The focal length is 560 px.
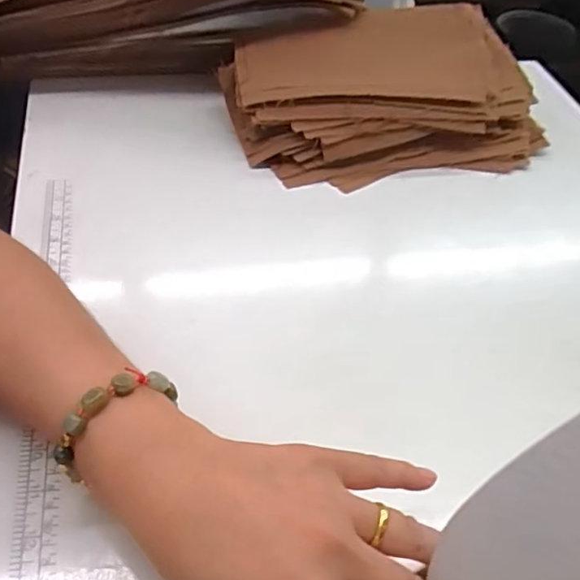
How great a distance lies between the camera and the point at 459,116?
20.89 inches

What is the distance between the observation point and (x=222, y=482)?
228 mm

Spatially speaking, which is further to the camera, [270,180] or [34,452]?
[270,180]

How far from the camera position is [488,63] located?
1.849ft

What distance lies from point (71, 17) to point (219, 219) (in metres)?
0.23

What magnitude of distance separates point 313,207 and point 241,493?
1.033 ft

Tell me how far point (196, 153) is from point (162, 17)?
126mm

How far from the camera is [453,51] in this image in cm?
56.2

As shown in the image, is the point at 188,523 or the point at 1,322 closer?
the point at 188,523

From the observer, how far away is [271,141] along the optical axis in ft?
1.65

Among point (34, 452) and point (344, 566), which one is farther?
point (34, 452)

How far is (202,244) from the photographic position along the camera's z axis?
19.87 inches

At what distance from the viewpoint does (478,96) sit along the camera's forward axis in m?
0.53

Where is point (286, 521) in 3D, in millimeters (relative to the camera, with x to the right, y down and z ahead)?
(-2, 94, 217)

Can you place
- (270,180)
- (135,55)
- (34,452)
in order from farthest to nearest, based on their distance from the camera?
(135,55), (270,180), (34,452)

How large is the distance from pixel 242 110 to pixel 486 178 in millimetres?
216

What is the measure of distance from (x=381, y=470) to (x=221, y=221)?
30.0 centimetres

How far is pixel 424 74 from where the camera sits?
1.764 ft

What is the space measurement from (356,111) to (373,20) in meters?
0.12

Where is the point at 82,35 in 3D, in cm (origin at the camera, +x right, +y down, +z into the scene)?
(-19.2, -22.8, 52.7)

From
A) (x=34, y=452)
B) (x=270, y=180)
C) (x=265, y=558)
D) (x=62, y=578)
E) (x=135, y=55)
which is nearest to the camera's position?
(x=265, y=558)

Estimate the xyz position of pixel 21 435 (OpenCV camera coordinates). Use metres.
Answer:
(-0.153, 0.082, 0.291)

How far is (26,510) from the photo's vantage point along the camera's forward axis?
0.860 feet
